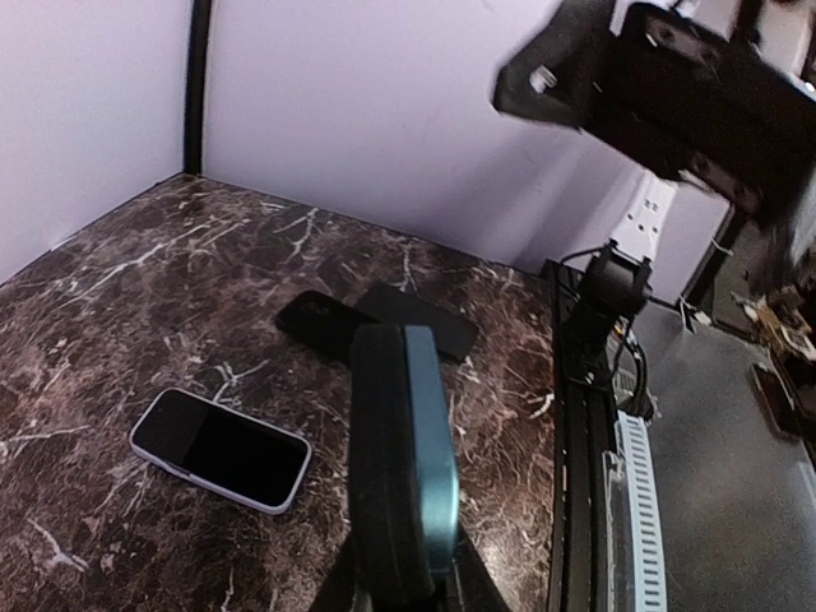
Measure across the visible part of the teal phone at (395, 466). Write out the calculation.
Physical size ~ 1.8 cm
Endpoints: (349, 466), (457, 466)
Size in pixels = 457 - 349 = 108 px
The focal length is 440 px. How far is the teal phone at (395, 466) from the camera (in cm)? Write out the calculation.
Distance from the camera = focal length * physical size / size in pixels = 440 * 1.8 / 108 = 7.3 cm
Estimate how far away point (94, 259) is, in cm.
50.0
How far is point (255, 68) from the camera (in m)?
0.688
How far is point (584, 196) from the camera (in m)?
0.670
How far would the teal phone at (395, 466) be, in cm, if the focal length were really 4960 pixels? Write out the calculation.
Distance from the camera = focal length * physical size / size in pixels = 4960 * 1.8 / 108 = 82.7 cm
